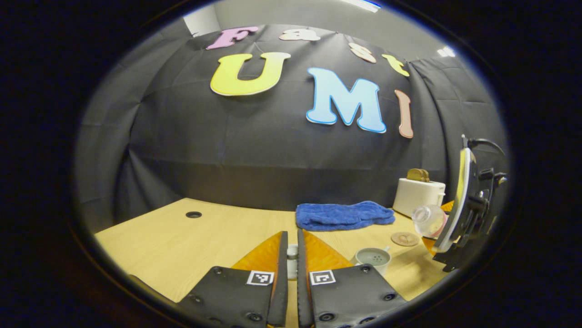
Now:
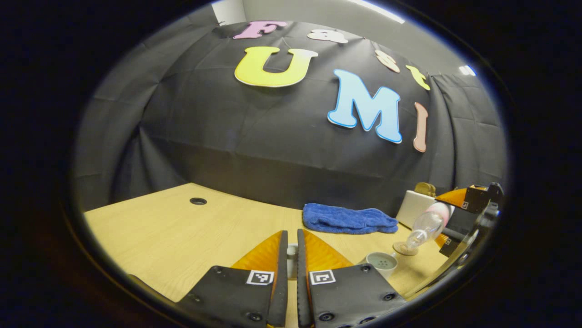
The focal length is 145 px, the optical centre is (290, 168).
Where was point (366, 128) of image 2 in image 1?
[347, 122]
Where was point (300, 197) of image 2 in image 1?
[293, 199]
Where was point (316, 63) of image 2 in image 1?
[289, 64]
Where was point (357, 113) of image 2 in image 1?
[336, 108]
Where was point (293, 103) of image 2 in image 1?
[271, 108]
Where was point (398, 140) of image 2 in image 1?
[382, 130]
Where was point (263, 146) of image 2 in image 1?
[248, 154]
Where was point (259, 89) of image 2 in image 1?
[236, 98]
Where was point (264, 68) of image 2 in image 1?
[239, 76]
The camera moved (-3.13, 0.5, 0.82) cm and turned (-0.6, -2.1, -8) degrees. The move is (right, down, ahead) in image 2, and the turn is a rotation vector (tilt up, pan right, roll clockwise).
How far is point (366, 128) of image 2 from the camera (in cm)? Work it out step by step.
Match in image 1: (347, 122)
Lens distortion: too large to triangulate
Estimated depth ~ 52.6 cm
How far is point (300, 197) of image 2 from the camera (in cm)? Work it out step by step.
Match in image 1: (293, 199)
Lens distortion: small
Corrected for the turn = (293, 199) rotated by (0.6, 2.1, 8) degrees = (294, 198)
Shift in x = 294 - 300 = -6 px, too small to triangulate
Estimated depth ~ 55.0 cm
